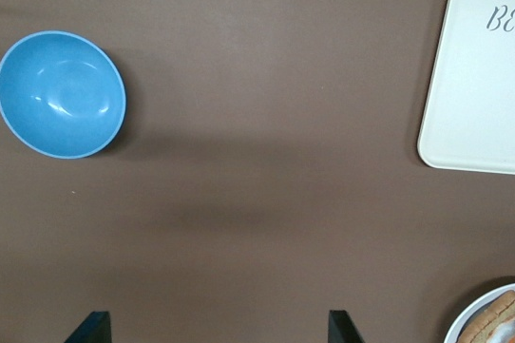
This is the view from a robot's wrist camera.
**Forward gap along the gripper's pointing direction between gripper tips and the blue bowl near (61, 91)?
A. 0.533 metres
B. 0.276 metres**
B.

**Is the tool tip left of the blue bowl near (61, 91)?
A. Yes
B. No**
B.

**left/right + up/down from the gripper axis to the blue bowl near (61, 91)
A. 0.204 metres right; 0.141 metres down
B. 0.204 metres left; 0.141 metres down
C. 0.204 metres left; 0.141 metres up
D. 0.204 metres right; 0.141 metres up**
C.

